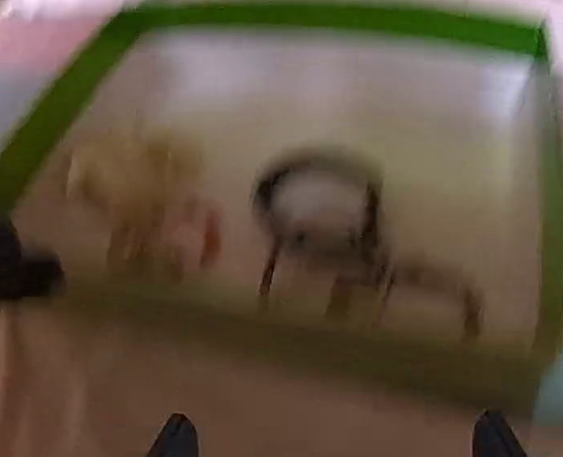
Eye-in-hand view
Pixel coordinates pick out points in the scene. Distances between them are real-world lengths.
> How far do you reckon pixel (x=2, y=192) is from pixel (x=213, y=29)? Answer in a sentence.
The Euclidean distance from pixel (x=2, y=192) to pixel (x=213, y=29) measures 16.9 cm.
> Pixel (x=0, y=353) is how far from pixel (x=234, y=178)? Answer in a sentence.
The direct distance between pixel (x=234, y=178) and pixel (x=0, y=353) works out to 16.9 cm.
> Where along the depth axis is pixel (x=234, y=178), counting from the camera? Answer in a sentence.
The range from the camera to pixel (x=234, y=178) is 29.0 cm.
> Please verify whether the lens is less than 20 cm from pixel (x=213, y=29). (yes/no)
no
